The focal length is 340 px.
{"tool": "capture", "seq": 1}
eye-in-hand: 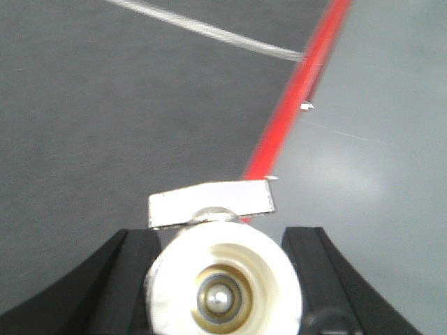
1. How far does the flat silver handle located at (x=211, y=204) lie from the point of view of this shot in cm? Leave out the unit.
15.2
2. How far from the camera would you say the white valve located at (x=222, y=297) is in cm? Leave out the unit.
9.7
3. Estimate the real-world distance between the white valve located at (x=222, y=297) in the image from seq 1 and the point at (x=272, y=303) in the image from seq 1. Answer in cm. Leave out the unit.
1.5
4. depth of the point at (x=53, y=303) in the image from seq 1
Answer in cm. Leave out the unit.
7.9
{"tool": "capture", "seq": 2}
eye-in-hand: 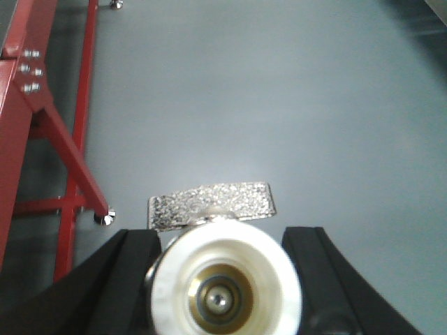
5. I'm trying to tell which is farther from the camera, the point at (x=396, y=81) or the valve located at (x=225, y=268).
point at (x=396, y=81)
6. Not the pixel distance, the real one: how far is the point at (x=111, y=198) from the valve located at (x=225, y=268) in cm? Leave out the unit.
124.0
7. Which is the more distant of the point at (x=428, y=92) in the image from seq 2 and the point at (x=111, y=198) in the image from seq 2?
point at (x=428, y=92) in the image from seq 2
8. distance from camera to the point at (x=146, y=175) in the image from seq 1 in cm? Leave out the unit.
54.7
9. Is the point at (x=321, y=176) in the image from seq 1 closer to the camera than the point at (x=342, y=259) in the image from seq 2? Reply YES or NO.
NO
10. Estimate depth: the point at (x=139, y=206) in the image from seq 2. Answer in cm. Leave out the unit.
129.1
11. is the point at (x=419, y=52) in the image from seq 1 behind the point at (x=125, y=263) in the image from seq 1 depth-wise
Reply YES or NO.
YES
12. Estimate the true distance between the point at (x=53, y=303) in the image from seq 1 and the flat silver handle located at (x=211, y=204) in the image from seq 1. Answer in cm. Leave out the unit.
8.2
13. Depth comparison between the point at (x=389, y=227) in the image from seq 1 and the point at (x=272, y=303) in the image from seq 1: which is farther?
point at (x=389, y=227) in the image from seq 1
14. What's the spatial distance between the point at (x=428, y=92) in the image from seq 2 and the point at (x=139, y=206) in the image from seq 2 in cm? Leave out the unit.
141.4
